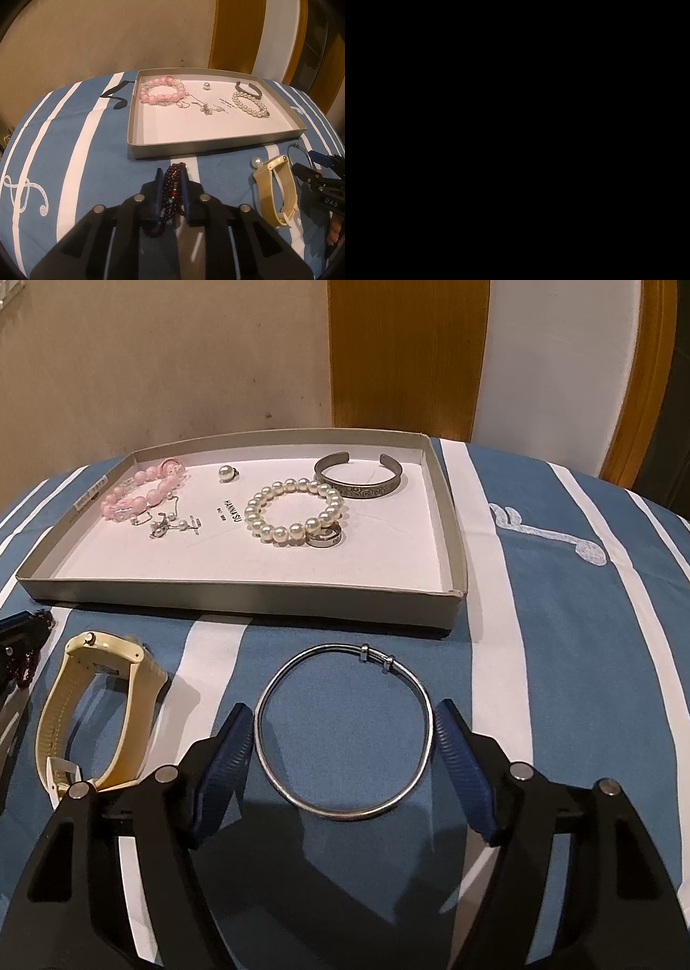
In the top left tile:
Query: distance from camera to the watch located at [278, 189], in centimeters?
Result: 11.5 centimeters
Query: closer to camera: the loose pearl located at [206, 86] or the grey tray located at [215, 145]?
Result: the grey tray
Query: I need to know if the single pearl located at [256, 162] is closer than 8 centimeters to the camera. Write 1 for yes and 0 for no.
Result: 0
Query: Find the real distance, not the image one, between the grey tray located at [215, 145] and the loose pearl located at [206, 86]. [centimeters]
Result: 14.8 centimeters
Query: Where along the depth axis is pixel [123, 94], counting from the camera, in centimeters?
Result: 22.6 centimeters
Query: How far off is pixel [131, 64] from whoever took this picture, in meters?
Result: 0.331 meters
